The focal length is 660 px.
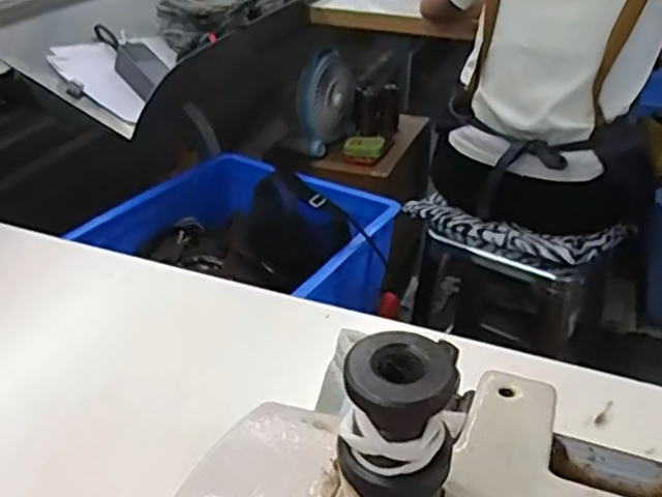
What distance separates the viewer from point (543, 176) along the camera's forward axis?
111.0cm

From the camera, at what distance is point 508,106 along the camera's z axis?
3.611ft

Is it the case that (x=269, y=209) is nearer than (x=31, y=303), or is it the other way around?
(x=31, y=303)

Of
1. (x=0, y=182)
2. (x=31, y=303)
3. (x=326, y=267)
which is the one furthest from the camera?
(x=0, y=182)

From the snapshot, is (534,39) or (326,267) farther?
(534,39)

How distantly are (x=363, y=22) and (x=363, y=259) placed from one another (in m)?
0.676

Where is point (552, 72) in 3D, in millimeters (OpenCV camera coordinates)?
(353, -279, 1054)

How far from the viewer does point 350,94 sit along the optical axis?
1.698 meters

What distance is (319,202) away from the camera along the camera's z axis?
952mm

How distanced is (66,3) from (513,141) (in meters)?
0.908

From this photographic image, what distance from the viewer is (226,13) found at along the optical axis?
123.2 centimetres

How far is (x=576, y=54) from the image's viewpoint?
1.037m

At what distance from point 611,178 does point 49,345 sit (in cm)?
93.6

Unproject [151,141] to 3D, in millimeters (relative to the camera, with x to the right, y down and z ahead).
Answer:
(-380, -226, 1403)

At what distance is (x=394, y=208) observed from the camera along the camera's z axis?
108.0cm

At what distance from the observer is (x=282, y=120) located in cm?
192.9

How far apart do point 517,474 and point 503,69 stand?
1.050m

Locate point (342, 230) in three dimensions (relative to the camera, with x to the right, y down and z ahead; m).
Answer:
(0.017, -0.026, 0.961)

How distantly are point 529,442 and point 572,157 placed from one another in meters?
1.022

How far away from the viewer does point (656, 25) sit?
3.442 ft

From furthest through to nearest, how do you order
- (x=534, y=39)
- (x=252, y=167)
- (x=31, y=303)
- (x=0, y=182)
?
1. (x=0, y=182)
2. (x=252, y=167)
3. (x=534, y=39)
4. (x=31, y=303)

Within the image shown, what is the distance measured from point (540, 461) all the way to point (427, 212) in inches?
45.53
